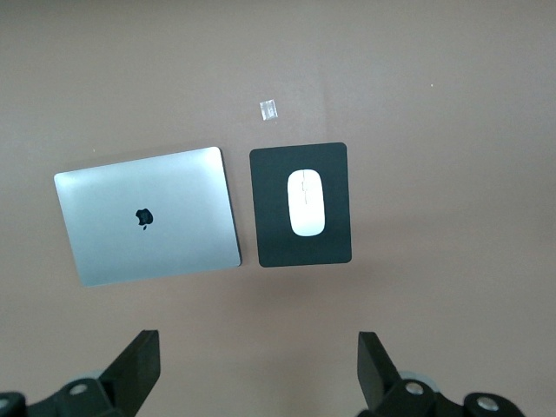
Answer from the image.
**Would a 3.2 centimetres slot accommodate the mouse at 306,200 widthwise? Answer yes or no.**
no

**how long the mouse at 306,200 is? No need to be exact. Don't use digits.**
eleven centimetres

